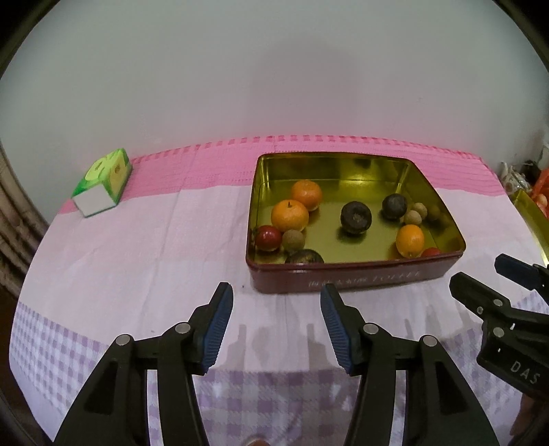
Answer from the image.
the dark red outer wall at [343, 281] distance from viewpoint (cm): 18.2
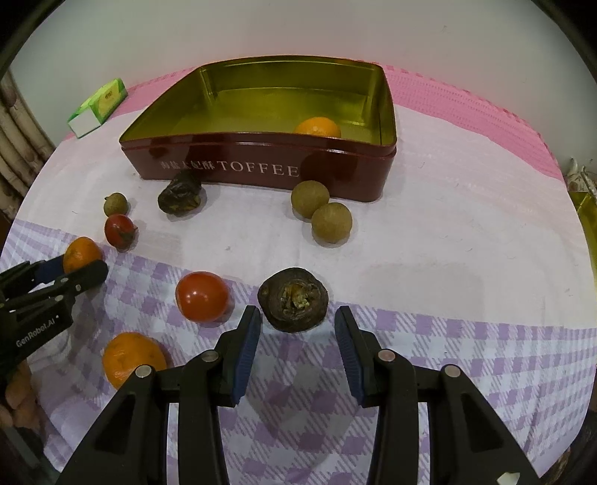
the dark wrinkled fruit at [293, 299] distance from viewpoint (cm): 11.2
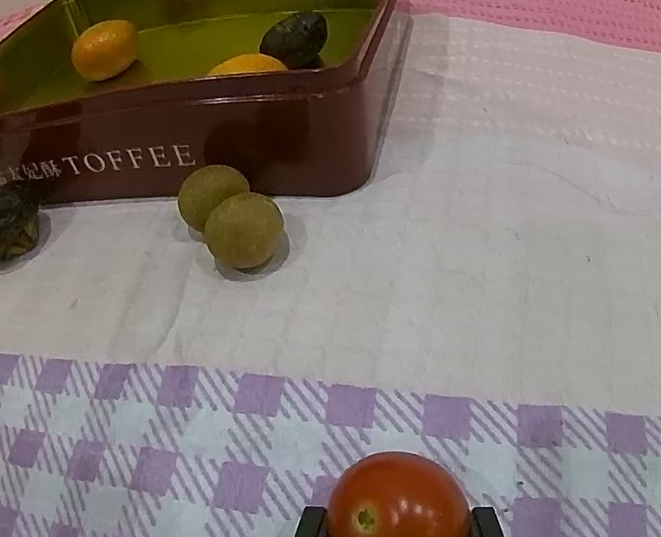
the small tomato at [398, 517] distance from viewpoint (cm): 9.3
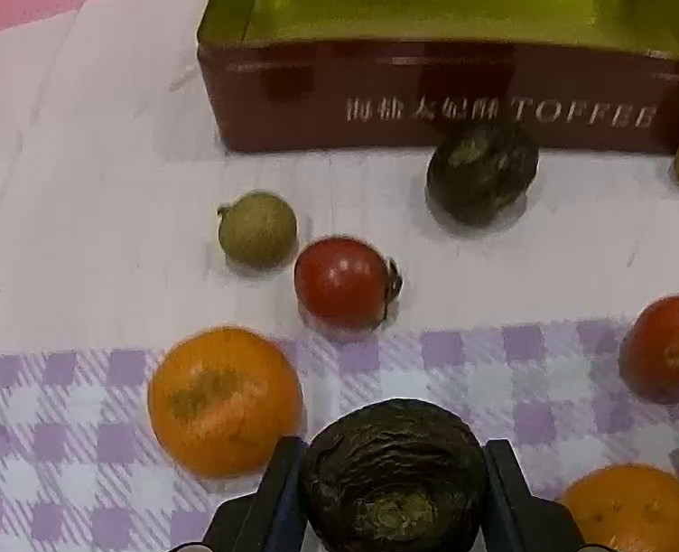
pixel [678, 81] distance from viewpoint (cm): 17.3
